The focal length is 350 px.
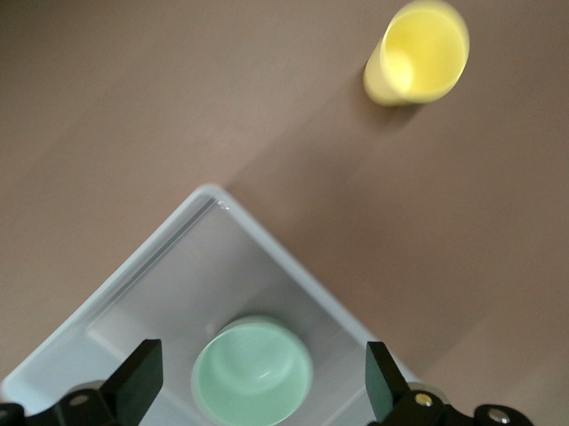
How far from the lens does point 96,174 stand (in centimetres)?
35.6

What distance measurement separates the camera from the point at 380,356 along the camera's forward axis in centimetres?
13.3

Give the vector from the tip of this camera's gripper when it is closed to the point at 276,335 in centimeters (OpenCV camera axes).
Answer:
(-0.2, 7.4, 23.1)

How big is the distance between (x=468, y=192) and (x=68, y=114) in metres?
0.439

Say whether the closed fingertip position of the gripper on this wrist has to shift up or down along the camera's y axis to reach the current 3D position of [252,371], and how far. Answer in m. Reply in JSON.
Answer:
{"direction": "down", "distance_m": 0.120}

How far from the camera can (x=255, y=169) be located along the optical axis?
1.211ft

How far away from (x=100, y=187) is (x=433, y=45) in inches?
14.40

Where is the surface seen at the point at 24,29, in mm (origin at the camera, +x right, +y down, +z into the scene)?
(-252, -180, 328)

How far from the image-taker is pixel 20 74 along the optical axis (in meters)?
0.334

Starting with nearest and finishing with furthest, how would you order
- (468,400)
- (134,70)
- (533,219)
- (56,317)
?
(134,70) → (56,317) → (533,219) → (468,400)

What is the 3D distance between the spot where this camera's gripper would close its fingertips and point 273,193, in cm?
22.8

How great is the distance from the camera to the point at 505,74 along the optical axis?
0.375 meters

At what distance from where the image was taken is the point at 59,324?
37.8 cm

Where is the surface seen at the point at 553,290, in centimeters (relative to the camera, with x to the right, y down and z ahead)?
(33.1, 9.2, 42.5)

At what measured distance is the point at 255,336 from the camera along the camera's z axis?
396mm

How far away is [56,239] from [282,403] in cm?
30.5

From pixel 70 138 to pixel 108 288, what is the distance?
16.1cm

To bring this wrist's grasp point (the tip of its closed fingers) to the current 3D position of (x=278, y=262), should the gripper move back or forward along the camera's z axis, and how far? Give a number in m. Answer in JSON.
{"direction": "forward", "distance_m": 0.222}

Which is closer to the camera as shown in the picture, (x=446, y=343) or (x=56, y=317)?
(x=56, y=317)

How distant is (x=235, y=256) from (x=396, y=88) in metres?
0.235

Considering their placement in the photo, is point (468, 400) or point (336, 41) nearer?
point (336, 41)

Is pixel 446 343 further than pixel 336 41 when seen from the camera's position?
Yes

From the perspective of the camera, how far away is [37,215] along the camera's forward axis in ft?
1.173

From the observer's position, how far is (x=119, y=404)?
113 mm

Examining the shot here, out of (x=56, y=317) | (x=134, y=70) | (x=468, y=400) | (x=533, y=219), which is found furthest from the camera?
(x=468, y=400)

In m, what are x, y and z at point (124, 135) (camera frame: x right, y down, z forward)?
(-0.168, -0.084, 0.352)

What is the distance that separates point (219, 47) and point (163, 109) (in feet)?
0.278
